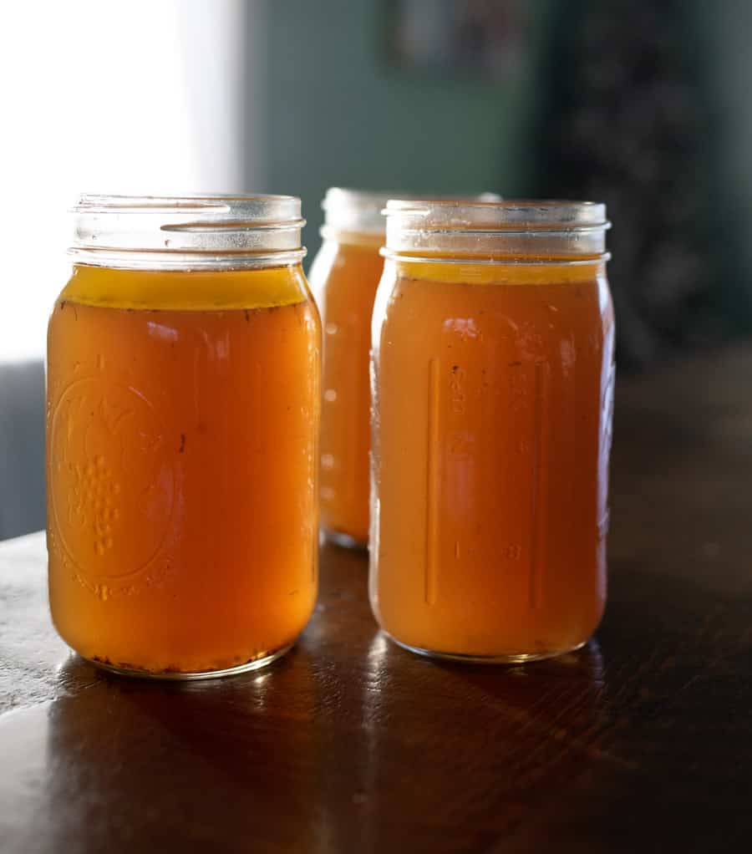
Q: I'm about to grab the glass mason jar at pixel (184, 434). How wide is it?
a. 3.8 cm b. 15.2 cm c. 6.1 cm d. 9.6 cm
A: d.
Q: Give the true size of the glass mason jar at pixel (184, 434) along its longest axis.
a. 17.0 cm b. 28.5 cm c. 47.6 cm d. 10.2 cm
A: a.
